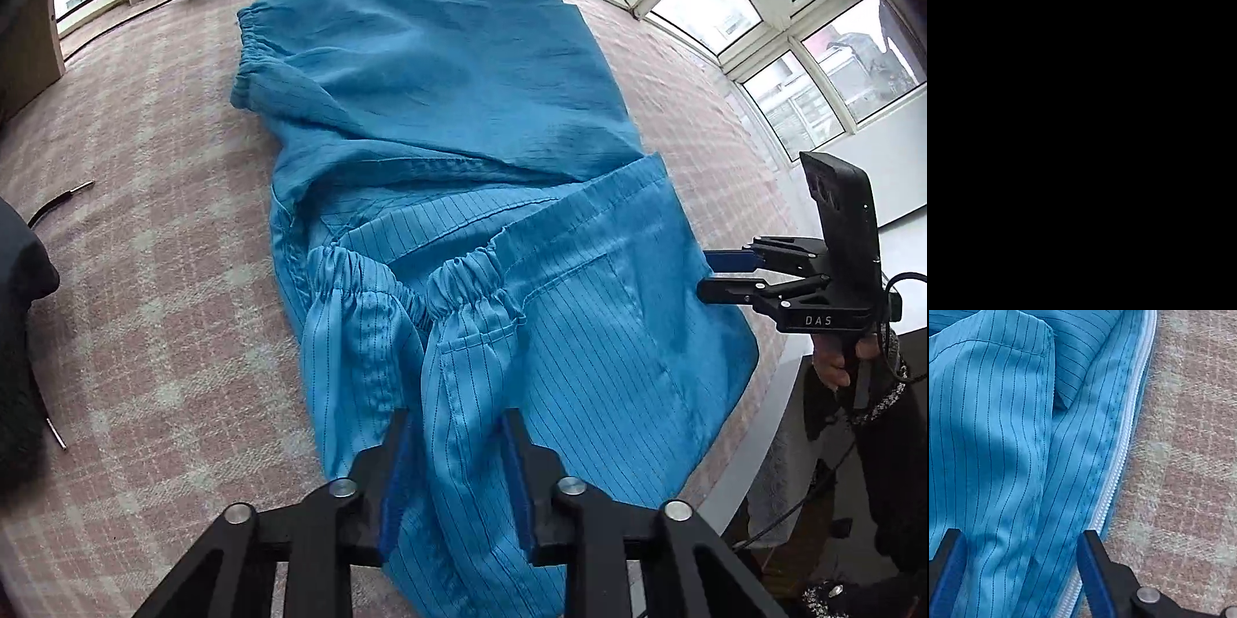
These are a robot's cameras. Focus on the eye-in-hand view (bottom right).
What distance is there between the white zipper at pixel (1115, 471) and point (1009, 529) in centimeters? 5.1
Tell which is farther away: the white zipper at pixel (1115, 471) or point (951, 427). white zipper at pixel (1115, 471)
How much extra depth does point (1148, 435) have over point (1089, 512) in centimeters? 2.3
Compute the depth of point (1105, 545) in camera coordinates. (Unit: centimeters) 13.8
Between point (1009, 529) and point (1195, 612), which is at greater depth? point (1009, 529)
